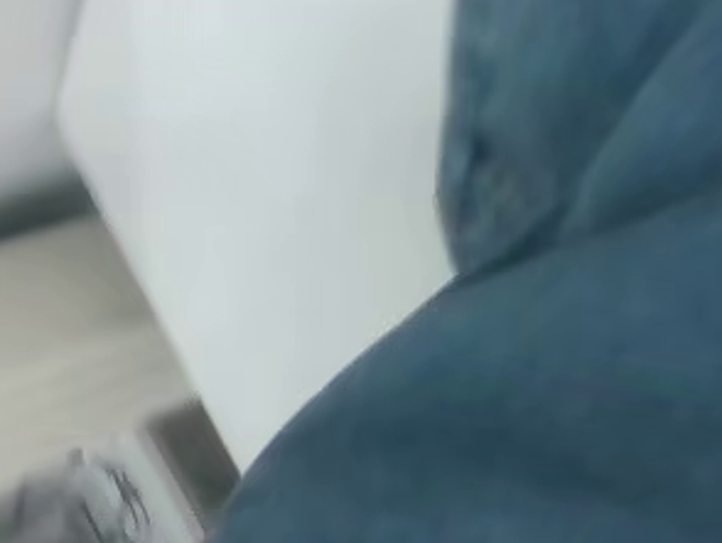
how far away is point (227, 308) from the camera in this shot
82 centimetres
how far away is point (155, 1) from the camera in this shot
72 centimetres
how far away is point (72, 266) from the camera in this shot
99 centimetres
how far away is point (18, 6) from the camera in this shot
76 centimetres
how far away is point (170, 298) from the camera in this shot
92 centimetres
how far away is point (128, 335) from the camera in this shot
99 centimetres
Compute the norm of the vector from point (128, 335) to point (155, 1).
32 centimetres
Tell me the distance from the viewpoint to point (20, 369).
94 centimetres
